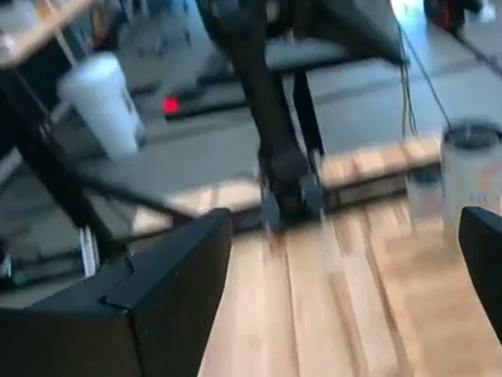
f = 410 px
From the end effector fingertips to the white canned beverage at pixel x=473, y=135 it is 30 cm.
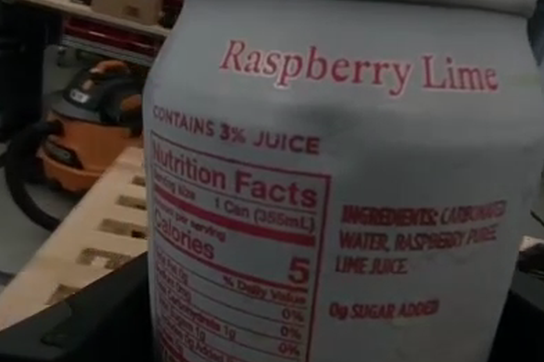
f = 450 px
From the end effector fingertips to the can at pixel x=347, y=113 it is 7 cm.
